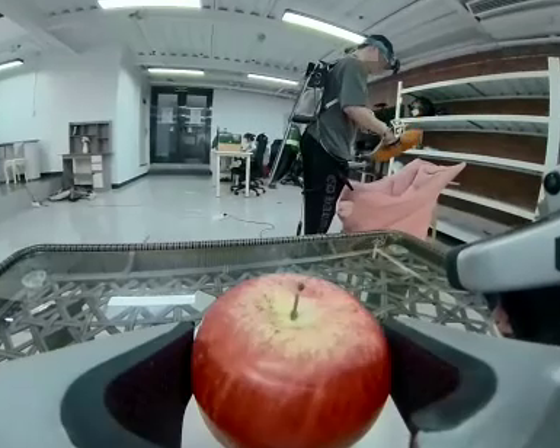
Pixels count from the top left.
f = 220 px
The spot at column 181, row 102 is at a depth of 5.31 metres.
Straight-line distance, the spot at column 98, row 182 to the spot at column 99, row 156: 0.49 metres.
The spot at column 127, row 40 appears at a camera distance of 3.05 metres.
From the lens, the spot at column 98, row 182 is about 3.48 metres away.
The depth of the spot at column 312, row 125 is 1.26 metres.
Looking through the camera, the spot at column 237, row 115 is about 5.48 metres away.
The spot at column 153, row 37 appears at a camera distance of 3.13 metres.
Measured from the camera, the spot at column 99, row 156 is 3.38 metres away.
